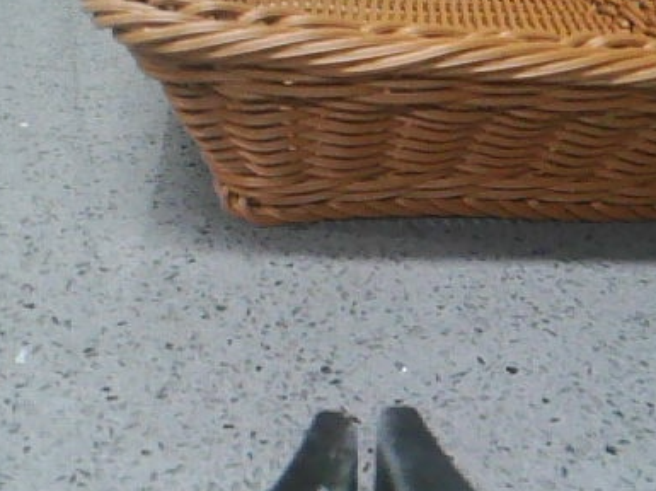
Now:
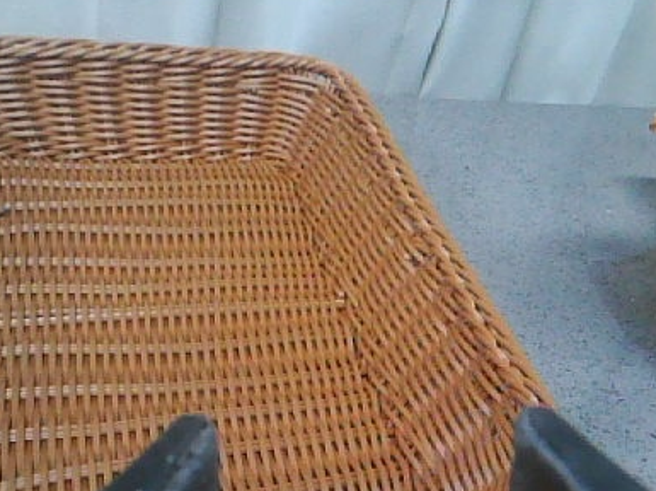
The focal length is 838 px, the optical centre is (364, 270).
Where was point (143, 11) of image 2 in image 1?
out of view
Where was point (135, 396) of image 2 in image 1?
hidden
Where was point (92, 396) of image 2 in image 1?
hidden
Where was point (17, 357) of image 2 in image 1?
hidden
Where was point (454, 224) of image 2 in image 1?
out of view
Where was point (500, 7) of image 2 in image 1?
out of view
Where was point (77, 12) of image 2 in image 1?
out of view
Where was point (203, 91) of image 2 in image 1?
out of view
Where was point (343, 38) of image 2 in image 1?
out of view
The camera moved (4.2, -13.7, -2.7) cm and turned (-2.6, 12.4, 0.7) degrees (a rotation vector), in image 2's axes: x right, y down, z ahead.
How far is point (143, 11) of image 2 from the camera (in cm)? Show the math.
Match in image 1: out of view, so can't triangulate
Depth ≈ 56.6 cm
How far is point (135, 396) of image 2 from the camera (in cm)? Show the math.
Match in image 1: hidden, so can't triangulate
Depth ≈ 33.7 cm
